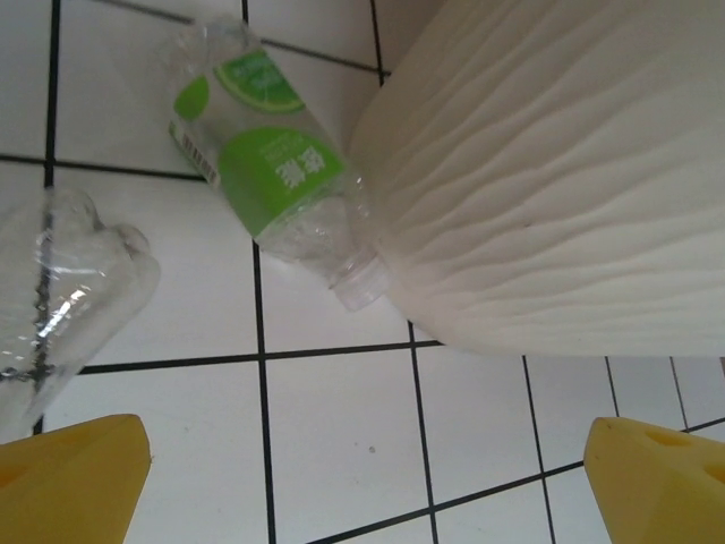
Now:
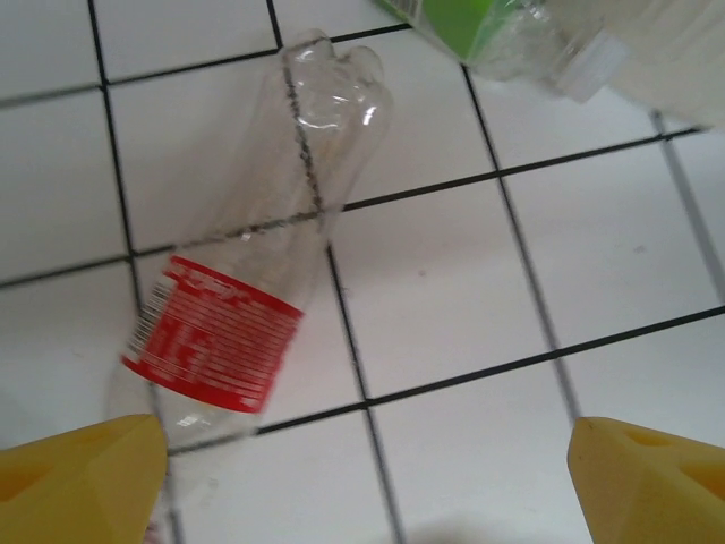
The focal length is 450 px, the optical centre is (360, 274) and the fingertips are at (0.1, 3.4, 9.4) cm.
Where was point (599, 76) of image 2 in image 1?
[369, 294]
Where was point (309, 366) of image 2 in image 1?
out of view
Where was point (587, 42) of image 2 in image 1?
[362, 267]
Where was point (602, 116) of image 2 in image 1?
[368, 320]
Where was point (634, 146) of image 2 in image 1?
[390, 348]
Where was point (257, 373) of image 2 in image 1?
out of view
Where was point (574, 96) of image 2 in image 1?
[346, 305]
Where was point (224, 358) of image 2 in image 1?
out of view
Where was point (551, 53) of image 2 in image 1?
[333, 262]
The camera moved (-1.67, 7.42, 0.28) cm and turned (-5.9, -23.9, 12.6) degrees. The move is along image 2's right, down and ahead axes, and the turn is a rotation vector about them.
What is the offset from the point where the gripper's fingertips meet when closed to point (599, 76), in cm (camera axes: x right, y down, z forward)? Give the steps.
Match in image 1: (369, 294)
Lens distortion: small
Without the rotation = (369, 294) rotated by (5.9, 23.9, -12.6) degrees = (568, 222)
Disparity in y = 222 - 76 = 146 px
Pixels from centre = 222 - 274 = -52 px
Depth = (focal length * move down - pixels from centre * move ahead) / disparity = (450 * 7.42 - (-52) * 0.28) / 146 = (3339 - (-14.56)) / 146 = 3353.56 / 146 = 23.0 cm
Right of the camera ≈ 12.5 cm
Down from the camera ≈ -10.2 cm
Offset = (right, down, depth) - fingertips = (12.5, -10.2, 23.0) - (0.1, 3.4, 9.4) = (12.4, -13.6, 13.6) cm
Would closing now pinch that exact spot? no
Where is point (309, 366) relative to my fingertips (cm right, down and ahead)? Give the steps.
Match in image 1: out of view, so can't triangulate
Depth ≈ 22.2 cm
Right of the camera = (x - centre x) * depth / focal length = (309 - 360) * 22.2 / 450 = -2.5 cm
Down from the camera = (y - centre y) * depth / focal length = (366 - 274) * 22.2 / 450 = 4.5 cm
Offset = (right, down, depth) - fingertips = (-2.5, 4.5, 22.2) - (0.1, 3.4, 9.4) = (-2.6, 1.1, 12.8) cm
Would closing now pinch that exact spot? no
